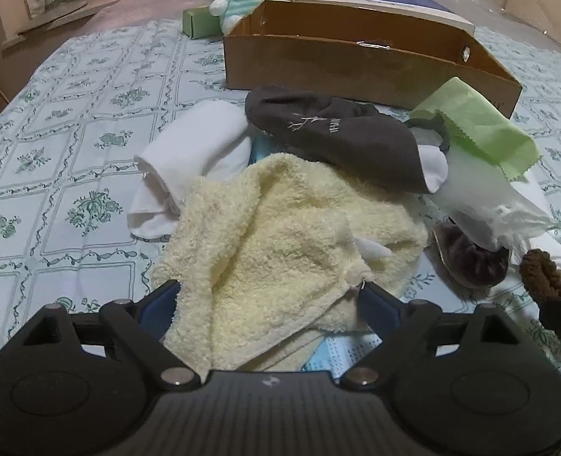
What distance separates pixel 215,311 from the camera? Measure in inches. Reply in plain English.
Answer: The distance from the camera to pixel 215,311 is 5.5 inches.
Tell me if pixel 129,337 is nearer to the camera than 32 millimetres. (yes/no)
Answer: No
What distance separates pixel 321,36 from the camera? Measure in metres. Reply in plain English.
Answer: The range from the camera to pixel 321,36 is 0.437 metres.
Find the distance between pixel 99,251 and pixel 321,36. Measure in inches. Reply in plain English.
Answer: Straight-line distance, pixel 99,251 to pixel 321,36: 17.7 inches.
